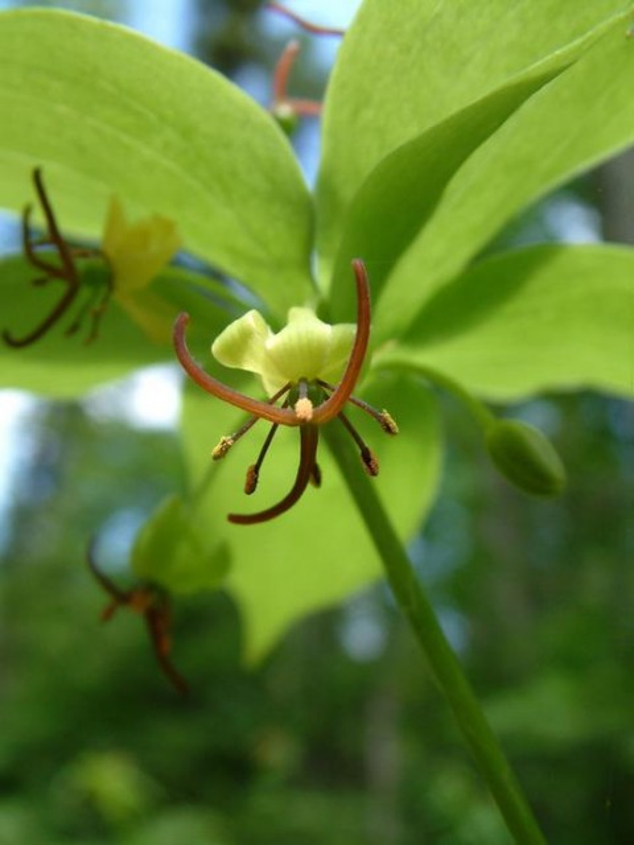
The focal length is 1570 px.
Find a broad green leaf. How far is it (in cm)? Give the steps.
Location: (321, 515)
Edge pixels: (226, 584), (435, 412)
Size in pixels = sqrt((435 - 226)^2 + (584 - 412)^2) = 271 px
True size ≈ 2.2 cm
Distance = focal length * true size / size in pixels = 1570 * 2.2 / 271 = 12.7 cm
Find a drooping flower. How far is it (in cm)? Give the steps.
Location: (293, 383)
Edge pixels: (264, 520), (357, 259)
Size in pixels = sqrt((357 - 264)^2 + (520 - 259)^2) = 277 px
True size ≈ 1.6 cm
Distance = focal length * true size / size in pixels = 1570 * 1.6 / 277 = 9.1 cm
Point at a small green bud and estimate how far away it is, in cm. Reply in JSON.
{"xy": [526, 457], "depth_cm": 10.0}
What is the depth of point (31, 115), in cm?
9.6
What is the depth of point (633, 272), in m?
0.11
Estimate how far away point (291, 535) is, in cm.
12.7
